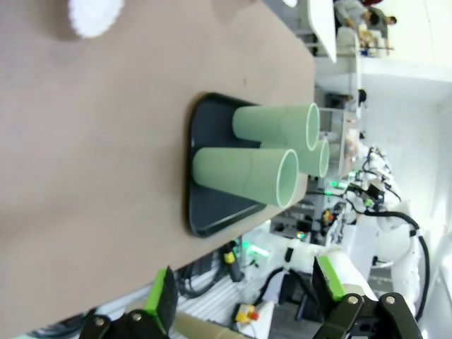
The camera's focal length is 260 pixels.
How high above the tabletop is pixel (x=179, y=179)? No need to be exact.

0cm

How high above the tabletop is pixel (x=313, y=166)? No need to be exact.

14cm

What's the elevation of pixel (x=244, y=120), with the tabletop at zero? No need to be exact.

3cm

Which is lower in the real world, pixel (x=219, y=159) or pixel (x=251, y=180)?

pixel (x=219, y=159)

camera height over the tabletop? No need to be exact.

28cm

